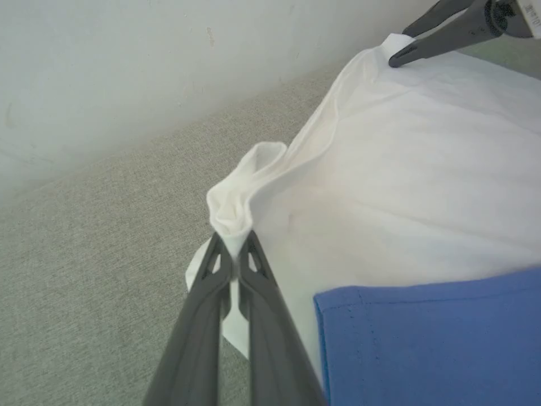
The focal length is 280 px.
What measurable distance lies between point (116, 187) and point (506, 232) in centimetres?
24.9

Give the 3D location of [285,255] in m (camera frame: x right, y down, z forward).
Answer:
(0.008, 0.029, 0.156)

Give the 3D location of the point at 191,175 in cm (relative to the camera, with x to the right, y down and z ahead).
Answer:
(-5.8, -2.0, 19.8)

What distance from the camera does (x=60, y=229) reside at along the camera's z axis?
181 mm

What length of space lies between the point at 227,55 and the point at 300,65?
0.117 m

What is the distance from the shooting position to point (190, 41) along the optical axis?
0.931 ft

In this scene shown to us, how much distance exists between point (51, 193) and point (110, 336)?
14.1 cm

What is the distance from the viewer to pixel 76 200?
0.197m

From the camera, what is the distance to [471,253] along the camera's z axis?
0.504 ft

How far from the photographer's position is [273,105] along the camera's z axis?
0.803ft

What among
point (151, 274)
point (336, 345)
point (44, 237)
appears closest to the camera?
point (336, 345)

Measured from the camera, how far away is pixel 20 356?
134mm

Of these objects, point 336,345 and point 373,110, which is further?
point 373,110

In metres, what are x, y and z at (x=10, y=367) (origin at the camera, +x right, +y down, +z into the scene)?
(-0.137, 0.088, 0.131)

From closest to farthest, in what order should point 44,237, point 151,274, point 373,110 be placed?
point 151,274 → point 44,237 → point 373,110

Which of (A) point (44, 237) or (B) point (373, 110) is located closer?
(A) point (44, 237)

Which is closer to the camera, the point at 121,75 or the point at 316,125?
the point at 316,125

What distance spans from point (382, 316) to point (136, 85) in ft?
1.031

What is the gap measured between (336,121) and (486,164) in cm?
10.1

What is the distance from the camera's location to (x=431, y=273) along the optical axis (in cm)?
15.1

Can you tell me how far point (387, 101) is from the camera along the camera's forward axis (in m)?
0.232

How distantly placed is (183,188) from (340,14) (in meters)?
0.323

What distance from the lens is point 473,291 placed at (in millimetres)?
142
